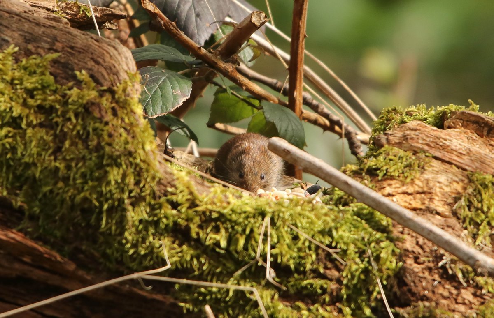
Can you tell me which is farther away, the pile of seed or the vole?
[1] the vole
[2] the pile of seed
1

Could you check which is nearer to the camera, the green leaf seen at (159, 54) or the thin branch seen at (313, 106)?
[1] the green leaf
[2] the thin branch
1

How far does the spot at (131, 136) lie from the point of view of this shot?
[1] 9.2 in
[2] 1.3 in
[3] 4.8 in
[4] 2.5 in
1

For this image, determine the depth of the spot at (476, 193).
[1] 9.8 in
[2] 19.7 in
1

